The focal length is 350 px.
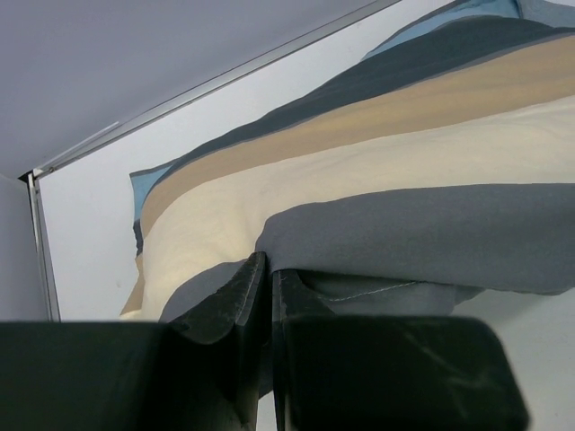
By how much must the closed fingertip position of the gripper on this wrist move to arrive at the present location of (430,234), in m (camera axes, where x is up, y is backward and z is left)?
(0.007, -0.007, -0.070)

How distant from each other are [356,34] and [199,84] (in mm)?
276

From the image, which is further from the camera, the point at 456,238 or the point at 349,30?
the point at 349,30

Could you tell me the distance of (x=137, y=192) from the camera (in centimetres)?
54.9

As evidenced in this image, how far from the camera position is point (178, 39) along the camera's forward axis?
1.723ft

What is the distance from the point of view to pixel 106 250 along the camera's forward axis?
20.80 inches

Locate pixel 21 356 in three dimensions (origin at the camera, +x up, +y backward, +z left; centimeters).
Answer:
(-1.3, -3.2, 2.4)

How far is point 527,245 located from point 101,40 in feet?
1.785

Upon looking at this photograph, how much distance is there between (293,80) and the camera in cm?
57.0

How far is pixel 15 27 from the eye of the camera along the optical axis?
0.423 meters

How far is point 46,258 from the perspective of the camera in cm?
54.9

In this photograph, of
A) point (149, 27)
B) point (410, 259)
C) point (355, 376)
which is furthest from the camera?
point (149, 27)

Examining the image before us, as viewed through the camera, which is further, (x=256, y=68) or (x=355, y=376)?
(x=256, y=68)

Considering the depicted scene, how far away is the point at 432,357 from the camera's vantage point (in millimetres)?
32

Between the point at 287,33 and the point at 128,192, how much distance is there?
0.372 meters

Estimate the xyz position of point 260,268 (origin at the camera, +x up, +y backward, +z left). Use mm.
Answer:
(-19, -121, 8)

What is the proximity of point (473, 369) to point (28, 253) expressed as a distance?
68.7 cm

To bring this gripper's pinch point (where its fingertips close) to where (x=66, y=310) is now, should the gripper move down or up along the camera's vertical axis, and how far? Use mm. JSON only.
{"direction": "down", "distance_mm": 128}

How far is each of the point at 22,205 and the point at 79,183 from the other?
11.8 cm

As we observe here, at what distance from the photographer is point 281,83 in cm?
57.3

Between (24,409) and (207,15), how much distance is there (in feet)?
1.891

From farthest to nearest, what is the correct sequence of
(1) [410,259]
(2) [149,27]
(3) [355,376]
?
(2) [149,27] → (1) [410,259] → (3) [355,376]

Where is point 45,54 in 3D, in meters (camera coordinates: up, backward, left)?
(0.209, -0.465, 0.321)

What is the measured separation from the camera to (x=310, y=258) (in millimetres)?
136

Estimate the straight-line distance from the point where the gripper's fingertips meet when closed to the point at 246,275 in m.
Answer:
0.035

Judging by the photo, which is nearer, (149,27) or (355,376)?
(355,376)

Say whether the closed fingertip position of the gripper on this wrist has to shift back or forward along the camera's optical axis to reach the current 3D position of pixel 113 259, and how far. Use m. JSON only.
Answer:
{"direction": "forward", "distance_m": 0.370}
